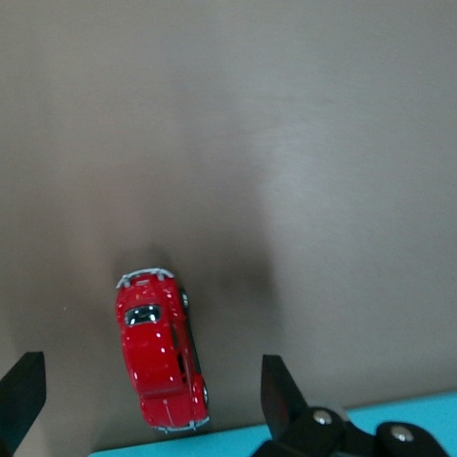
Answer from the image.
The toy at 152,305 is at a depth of 23 centimetres.
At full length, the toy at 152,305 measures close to 11 centimetres.
